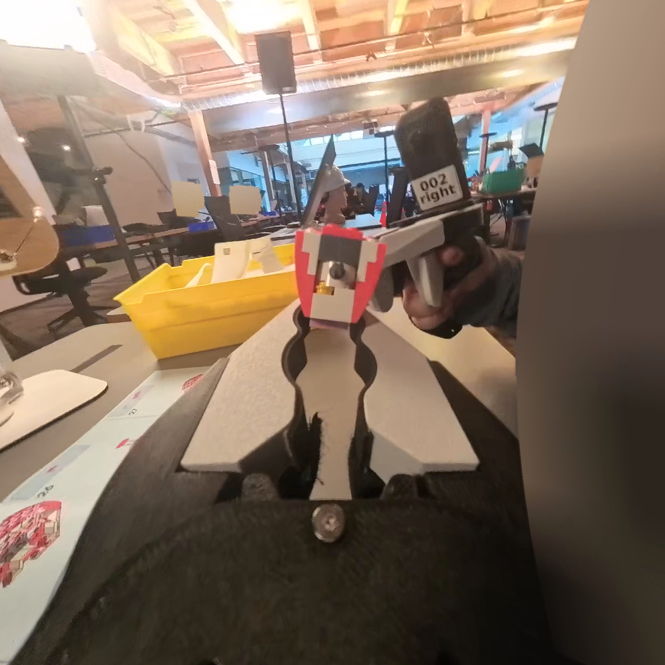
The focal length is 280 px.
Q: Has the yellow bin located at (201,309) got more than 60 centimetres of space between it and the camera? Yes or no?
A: no
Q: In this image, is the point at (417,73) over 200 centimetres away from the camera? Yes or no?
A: yes
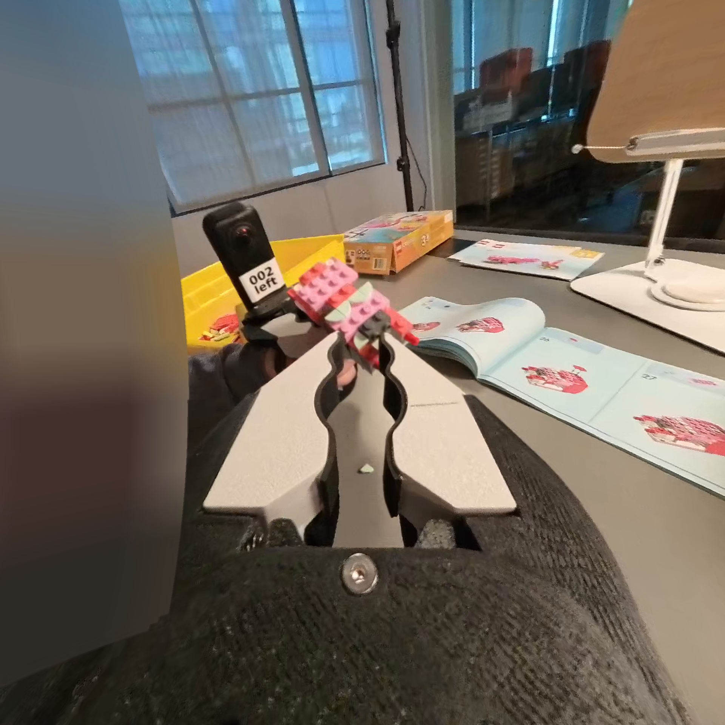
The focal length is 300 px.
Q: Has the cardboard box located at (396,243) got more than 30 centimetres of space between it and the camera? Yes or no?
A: yes
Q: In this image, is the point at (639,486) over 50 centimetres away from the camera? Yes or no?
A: no
